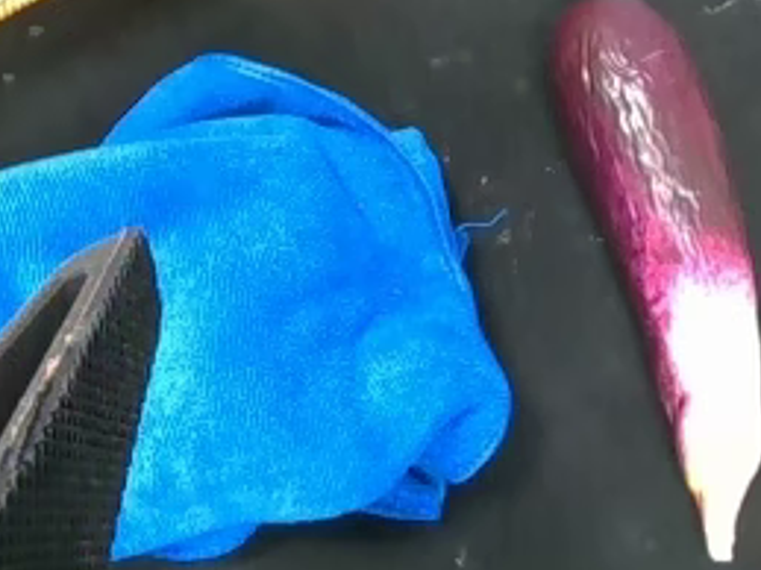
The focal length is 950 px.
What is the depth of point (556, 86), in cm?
30.4
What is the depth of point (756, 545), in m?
0.288
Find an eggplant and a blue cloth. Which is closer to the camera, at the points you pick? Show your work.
Eggplant: pixel (630, 89), depth: about 27.8 cm
Blue cloth: pixel (327, 389), depth: about 23.7 cm
Comparison: 23.7 < 27.8
Closer: blue cloth
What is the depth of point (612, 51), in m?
0.283
